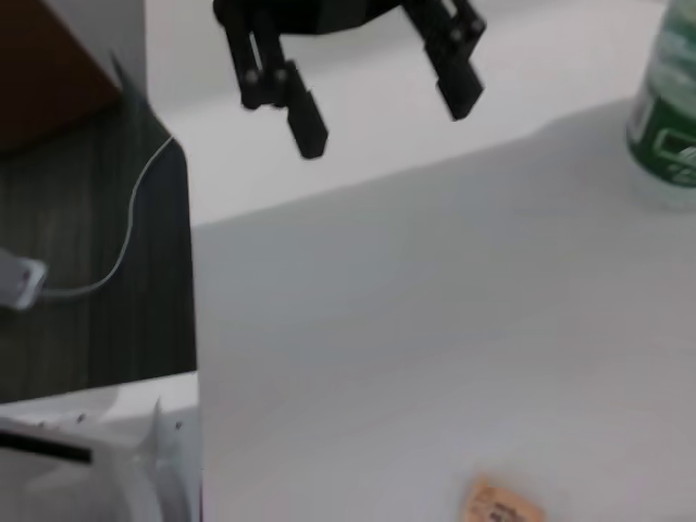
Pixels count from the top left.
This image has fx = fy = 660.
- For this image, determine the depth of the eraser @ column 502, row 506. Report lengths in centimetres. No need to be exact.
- 29 centimetres
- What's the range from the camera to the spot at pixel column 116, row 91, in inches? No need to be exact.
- 56 inches
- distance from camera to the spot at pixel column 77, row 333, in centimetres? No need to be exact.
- 125 centimetres
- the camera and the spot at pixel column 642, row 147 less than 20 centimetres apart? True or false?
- False
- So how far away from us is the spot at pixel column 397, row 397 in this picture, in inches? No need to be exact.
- 13 inches
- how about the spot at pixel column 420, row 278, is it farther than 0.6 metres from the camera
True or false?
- False
